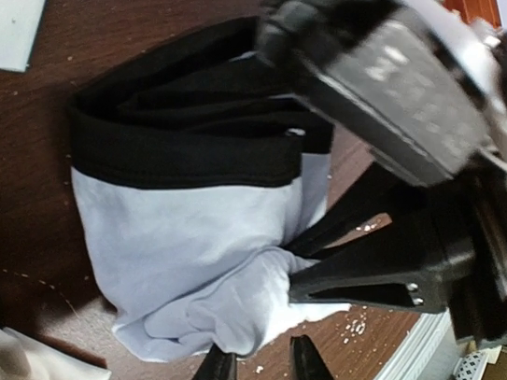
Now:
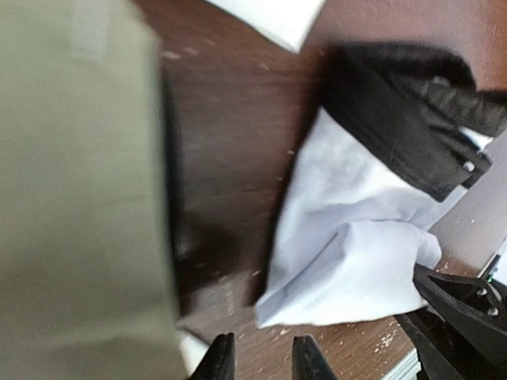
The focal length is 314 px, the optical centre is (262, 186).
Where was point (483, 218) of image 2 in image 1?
hidden
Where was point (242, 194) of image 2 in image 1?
[32, 204]
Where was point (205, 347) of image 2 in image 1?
[71, 358]
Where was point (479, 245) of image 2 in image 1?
hidden
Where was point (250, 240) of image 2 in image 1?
[60, 245]
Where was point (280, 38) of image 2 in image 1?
[7, 67]
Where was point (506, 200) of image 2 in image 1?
hidden
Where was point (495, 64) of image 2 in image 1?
out of view
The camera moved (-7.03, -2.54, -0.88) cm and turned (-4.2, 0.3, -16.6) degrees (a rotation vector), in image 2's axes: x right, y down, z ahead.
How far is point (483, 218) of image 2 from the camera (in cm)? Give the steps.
In image 1: hidden, so can't triangulate
Estimated depth ≈ 30.8 cm
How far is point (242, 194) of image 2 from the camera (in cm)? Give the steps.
In image 1: (32, 204)
Lens distortion: too large to triangulate
Estimated depth ≈ 9.5 cm
